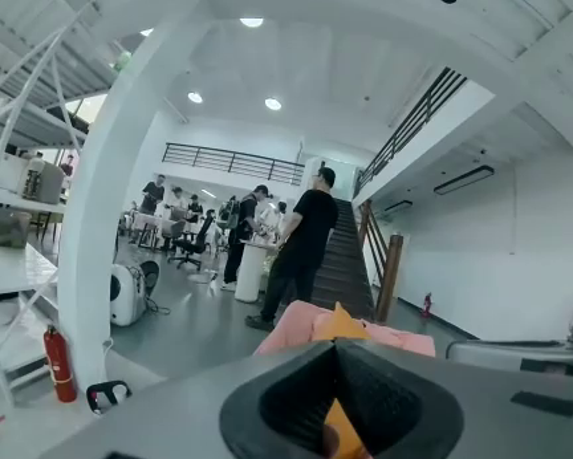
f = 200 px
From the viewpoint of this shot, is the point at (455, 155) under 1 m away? no
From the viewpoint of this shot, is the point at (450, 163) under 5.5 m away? yes
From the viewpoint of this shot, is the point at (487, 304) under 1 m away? no
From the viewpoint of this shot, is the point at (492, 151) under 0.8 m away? no
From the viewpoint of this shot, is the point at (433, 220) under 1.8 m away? no
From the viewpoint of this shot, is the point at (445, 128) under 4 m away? yes
